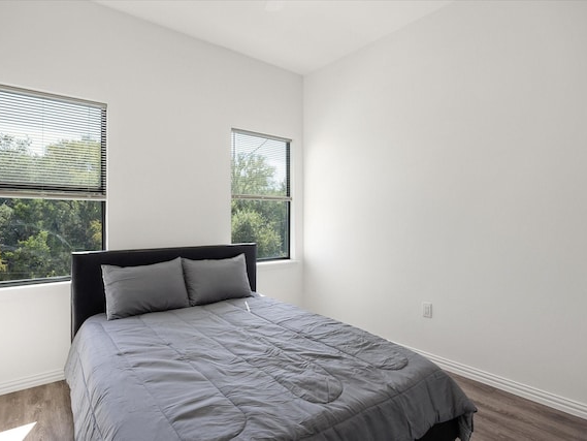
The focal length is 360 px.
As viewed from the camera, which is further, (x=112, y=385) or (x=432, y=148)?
(x=432, y=148)

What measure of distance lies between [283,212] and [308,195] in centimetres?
36

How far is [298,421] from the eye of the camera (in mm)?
1234

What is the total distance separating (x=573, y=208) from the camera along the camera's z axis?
91.8 inches

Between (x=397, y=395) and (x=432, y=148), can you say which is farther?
(x=432, y=148)

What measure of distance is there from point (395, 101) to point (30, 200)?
3117mm

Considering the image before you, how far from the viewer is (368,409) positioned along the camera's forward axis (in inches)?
54.2

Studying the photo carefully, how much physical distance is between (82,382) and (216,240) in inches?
73.7

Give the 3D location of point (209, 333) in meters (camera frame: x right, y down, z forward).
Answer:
(-0.50, 0.67, 2.12)

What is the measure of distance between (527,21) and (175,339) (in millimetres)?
3084

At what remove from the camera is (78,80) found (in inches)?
107

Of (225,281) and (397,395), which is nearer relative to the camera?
(397,395)

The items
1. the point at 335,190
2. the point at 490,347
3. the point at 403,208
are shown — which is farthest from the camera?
the point at 335,190

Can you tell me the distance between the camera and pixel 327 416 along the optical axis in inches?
50.3

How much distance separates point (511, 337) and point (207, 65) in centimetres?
343

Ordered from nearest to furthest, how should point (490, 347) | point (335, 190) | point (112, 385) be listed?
point (112, 385), point (490, 347), point (335, 190)

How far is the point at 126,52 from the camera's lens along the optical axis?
2956 millimetres

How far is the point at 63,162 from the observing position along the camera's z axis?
8.98 ft

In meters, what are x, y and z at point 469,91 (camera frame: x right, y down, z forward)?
(1.36, -1.00, 2.81)

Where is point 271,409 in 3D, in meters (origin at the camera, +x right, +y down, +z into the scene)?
(-0.08, 0.69, 1.30)

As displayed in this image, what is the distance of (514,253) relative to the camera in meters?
2.60

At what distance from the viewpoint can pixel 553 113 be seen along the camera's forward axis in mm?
2406

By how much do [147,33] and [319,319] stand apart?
9.09ft
